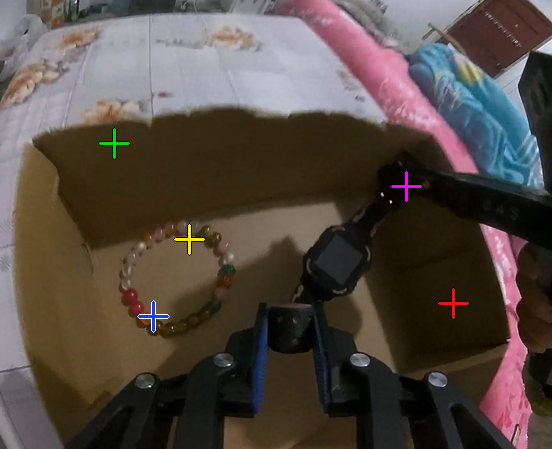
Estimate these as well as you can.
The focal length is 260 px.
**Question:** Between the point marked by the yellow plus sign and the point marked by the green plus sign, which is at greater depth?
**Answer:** the point marked by the yellow plus sign

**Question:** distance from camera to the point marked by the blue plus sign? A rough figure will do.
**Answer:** 6 inches

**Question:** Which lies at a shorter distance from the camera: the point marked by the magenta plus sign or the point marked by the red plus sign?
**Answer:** the point marked by the magenta plus sign

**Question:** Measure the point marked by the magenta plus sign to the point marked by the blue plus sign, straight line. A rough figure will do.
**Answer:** 8 inches

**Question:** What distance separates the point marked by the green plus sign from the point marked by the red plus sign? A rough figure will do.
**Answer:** 12 inches

